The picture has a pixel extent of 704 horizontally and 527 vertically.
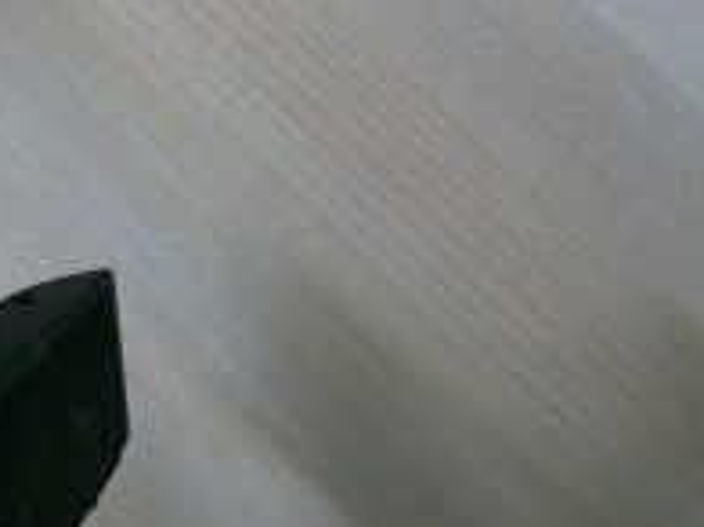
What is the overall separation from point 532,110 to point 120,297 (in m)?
0.074

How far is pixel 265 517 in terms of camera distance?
12.7 cm

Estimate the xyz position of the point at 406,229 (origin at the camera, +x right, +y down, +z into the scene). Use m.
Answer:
(0.009, -0.006, 0.126)

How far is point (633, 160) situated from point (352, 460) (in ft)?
0.213

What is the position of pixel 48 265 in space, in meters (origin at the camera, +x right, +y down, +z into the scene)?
(-0.051, 0.000, 0.136)

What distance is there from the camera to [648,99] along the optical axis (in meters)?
0.120

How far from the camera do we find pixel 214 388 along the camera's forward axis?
13.0 centimetres

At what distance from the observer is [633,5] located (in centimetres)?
12.1

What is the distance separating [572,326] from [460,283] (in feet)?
0.061

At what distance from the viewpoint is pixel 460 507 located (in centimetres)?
12.2

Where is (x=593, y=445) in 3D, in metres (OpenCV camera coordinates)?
(0.037, 0.028, 0.119)

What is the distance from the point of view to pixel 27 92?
0.138 m

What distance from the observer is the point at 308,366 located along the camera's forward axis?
127 millimetres

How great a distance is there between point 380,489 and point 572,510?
0.098 ft

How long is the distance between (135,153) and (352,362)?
51 millimetres

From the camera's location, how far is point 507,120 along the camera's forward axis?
0.407 feet

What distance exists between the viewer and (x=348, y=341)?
12.6cm

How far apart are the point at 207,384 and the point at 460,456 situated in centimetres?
4.2
